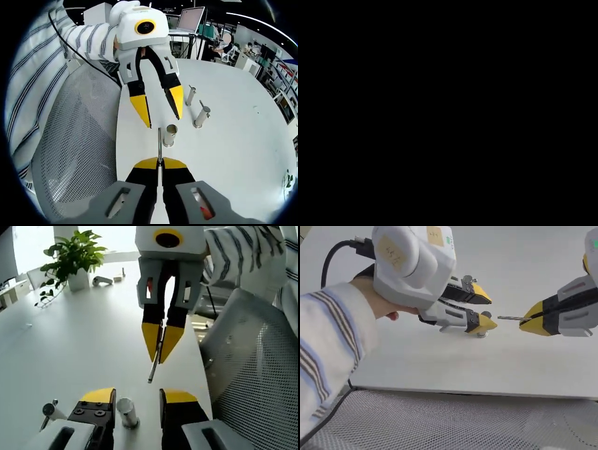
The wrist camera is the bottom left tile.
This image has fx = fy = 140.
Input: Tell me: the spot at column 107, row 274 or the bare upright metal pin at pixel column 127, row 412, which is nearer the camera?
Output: The bare upright metal pin at pixel column 127, row 412.
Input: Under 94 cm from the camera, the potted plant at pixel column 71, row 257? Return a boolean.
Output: True
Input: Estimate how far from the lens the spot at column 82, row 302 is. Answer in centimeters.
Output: 54.9 cm.
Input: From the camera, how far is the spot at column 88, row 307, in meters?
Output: 0.504 m.
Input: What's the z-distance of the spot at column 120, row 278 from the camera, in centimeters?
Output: 81.6 cm.
